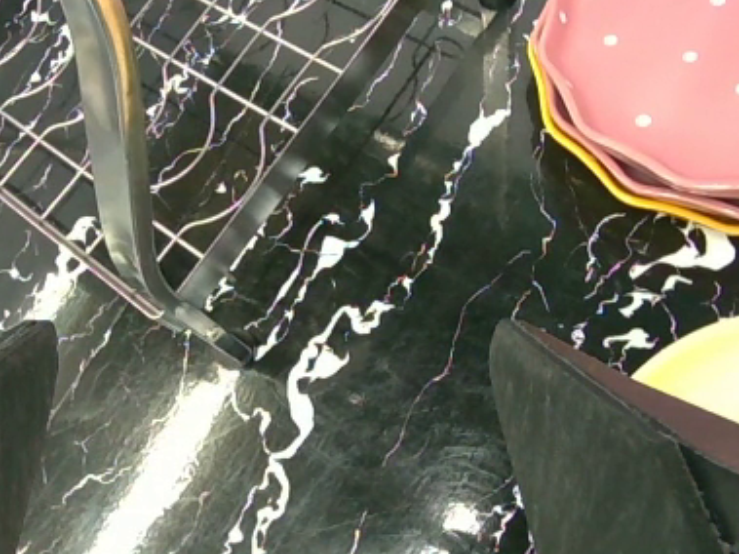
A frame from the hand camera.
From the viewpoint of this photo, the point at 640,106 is 371 millimeters away.
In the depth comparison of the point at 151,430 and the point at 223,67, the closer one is the point at 151,430.
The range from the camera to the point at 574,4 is 401 millimeters.
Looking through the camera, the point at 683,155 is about 353 millimeters away.
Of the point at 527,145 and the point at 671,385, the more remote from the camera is the point at 527,145.
